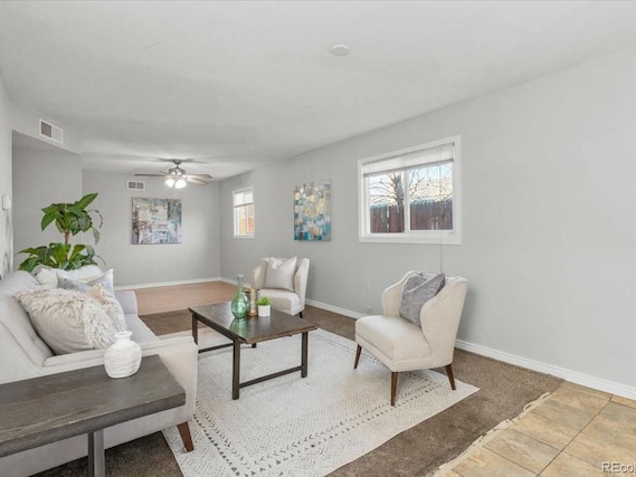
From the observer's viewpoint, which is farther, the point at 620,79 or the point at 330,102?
the point at 330,102

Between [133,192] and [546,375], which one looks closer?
[546,375]

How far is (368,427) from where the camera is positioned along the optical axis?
218 cm

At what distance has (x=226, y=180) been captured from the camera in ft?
27.1

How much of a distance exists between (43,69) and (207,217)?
575cm

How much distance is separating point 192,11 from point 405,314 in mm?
2605

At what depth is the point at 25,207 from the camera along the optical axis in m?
4.43

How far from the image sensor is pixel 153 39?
2384 mm

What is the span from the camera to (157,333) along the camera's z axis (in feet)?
13.6

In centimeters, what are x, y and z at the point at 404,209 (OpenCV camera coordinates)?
(102, -35, 421)

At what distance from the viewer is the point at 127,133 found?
451 centimetres

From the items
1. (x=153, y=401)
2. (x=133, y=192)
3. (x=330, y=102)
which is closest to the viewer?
(x=153, y=401)

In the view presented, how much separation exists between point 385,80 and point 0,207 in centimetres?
325

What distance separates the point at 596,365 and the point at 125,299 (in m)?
4.13

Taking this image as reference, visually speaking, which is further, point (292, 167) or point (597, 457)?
point (292, 167)

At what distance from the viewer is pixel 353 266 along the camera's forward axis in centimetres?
482

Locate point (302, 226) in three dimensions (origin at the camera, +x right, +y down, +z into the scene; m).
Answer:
(-0.25, -0.20, 5.72)

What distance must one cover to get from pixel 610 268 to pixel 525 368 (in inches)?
42.0

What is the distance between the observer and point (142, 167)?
6.60m

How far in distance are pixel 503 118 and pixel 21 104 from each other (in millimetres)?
4661

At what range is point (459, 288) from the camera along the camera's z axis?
106 inches

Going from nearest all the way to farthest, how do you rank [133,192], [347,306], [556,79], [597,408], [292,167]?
[597,408]
[556,79]
[347,306]
[292,167]
[133,192]

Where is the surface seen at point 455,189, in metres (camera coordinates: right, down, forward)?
(1.40, -0.50, 3.61)
